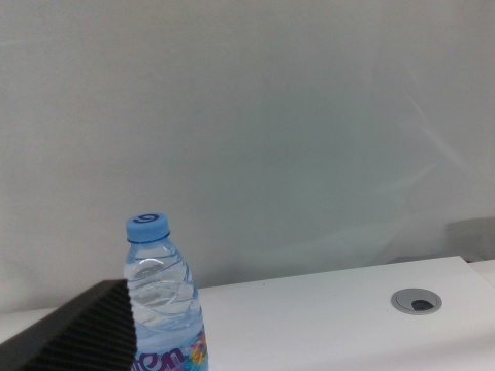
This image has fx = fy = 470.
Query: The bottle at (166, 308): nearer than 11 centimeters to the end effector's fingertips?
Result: no
